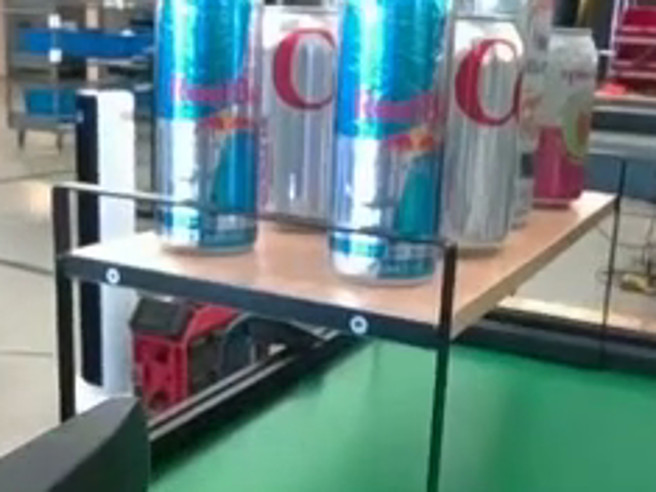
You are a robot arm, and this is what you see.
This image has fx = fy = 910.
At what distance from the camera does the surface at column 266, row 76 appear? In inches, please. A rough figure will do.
About 19 in
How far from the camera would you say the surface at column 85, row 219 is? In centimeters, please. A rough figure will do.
About 46 cm
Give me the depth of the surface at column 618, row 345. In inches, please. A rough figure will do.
About 29 in
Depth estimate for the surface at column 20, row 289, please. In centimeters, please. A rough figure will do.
About 357 cm
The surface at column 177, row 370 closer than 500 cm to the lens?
Yep
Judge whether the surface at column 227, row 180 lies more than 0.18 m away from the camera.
Yep
